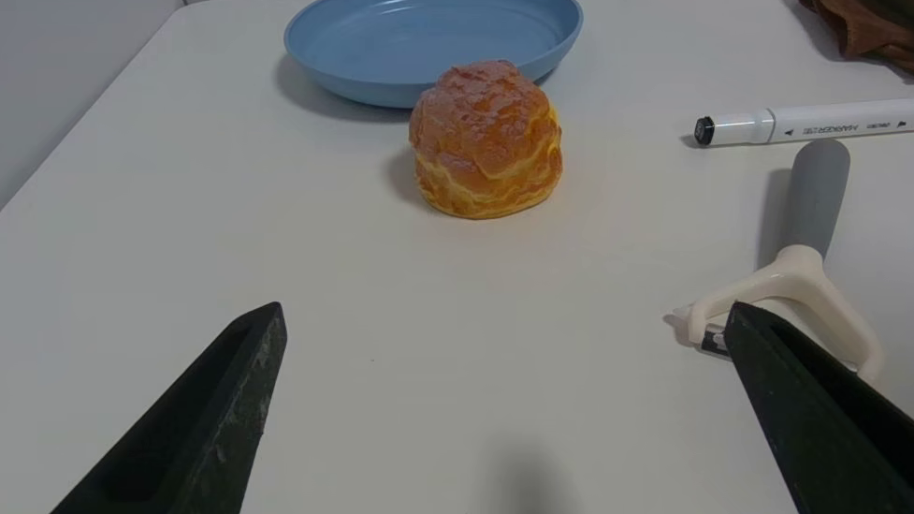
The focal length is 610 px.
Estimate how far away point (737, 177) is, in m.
0.303
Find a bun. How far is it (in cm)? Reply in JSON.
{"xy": [483, 116], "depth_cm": 25.9}
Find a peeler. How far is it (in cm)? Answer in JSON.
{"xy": [790, 280], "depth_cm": 23.1}
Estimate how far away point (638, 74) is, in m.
0.391
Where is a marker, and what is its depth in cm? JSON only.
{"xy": [775, 125], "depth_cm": 31.1}
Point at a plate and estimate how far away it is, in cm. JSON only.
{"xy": [375, 43], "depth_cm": 44.0}
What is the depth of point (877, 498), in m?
0.078
